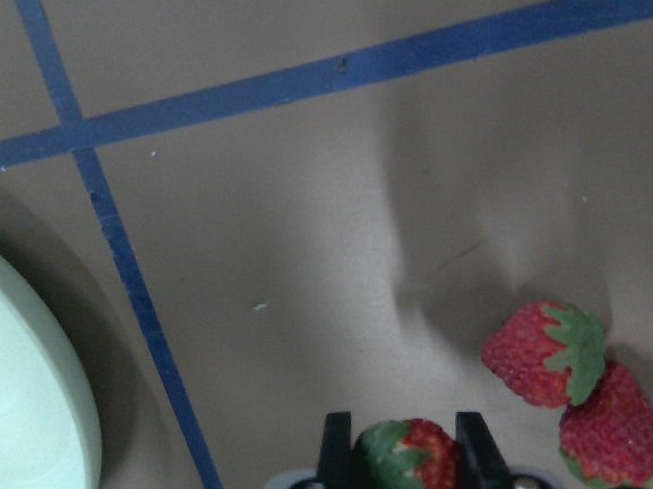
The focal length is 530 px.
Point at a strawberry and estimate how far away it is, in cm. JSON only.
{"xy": [547, 353], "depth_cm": 14.6}
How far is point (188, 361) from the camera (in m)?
0.211
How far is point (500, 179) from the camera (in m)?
0.158
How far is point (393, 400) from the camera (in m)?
0.197
